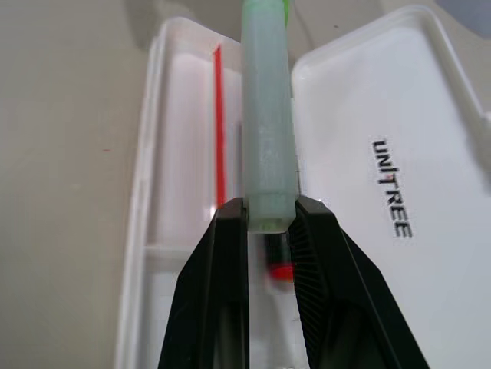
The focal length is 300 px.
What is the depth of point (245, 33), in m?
0.102
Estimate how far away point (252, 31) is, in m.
0.101
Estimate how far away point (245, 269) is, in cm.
6.5
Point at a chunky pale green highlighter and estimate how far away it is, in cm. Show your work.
Location: (268, 131)
Endpoints: (242, 117), (291, 115)
Size in pixels = sqrt((291 - 242)^2 + (117 - 115)^2) = 49 px
Actual size ≈ 1.5 cm
Distance = focal length * actual size / size in pixels = 300 * 1.5 / 49 = 9.2 cm
